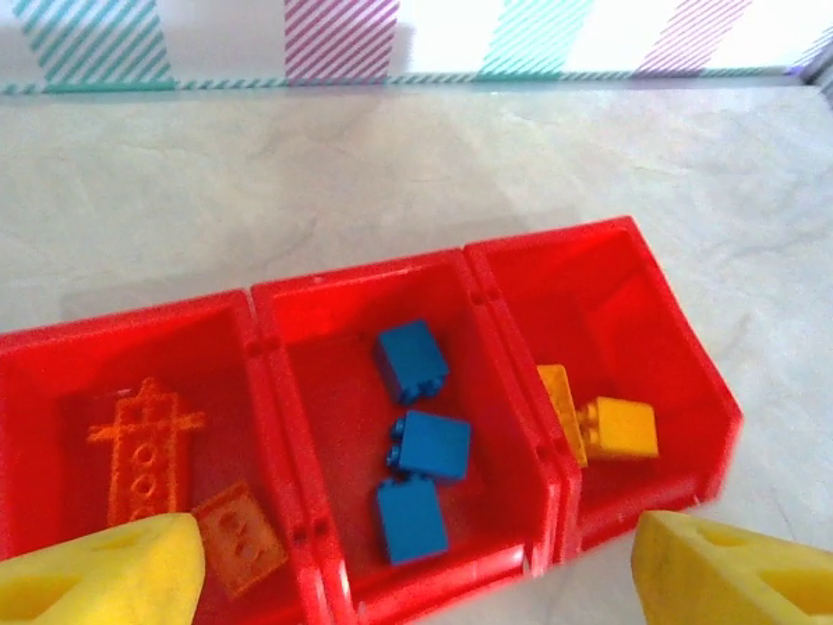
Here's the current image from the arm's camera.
Q: If the blue brick seen at column 409, row 502 slides left in the image, does the sideways gap between it and the yellow brick seen at column 617, row 426 get smaller? Format: JSON
A: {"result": "no"}
Q: A lid slides in horizontally and hides the blue brick seen at column 409, row 502 only after hiding the yellow brick seen at column 617, row 426. From which side of the image does it enter: left or right? Format: JSON
A: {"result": "right"}
